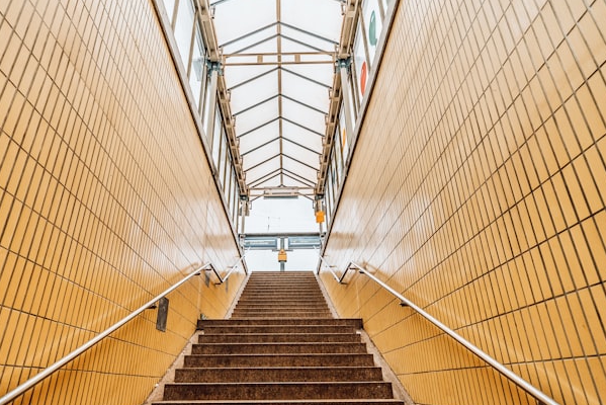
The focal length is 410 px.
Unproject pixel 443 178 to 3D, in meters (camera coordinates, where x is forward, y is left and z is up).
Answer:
(2.51, -0.82, 0.13)

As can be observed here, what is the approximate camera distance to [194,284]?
461cm

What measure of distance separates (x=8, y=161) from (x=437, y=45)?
8.04ft

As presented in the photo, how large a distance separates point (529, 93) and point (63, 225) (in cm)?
210

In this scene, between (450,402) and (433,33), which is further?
(433,33)

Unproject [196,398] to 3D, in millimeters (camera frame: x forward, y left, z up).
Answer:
(2961, 813, -1493)

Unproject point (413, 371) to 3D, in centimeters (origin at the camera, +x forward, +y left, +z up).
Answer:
(289, -77, -121)

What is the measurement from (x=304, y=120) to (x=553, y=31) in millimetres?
7859

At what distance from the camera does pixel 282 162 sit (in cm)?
1163

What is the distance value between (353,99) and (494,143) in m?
4.79

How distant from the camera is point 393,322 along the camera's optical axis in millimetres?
3456

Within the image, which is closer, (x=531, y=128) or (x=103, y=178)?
(x=531, y=128)

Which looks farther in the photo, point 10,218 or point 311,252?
point 311,252

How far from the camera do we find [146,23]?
331 cm

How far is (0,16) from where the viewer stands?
1558 millimetres

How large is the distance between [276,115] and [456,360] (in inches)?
308

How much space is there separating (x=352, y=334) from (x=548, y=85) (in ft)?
10.8

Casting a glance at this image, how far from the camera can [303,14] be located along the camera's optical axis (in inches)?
262

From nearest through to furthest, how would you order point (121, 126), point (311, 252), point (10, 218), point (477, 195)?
point (10, 218)
point (477, 195)
point (121, 126)
point (311, 252)

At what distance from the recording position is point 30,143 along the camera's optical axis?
5.50 feet

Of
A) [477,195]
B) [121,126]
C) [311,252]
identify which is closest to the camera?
[477,195]

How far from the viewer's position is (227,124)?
7.93 metres

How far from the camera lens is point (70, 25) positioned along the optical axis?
2.08 metres
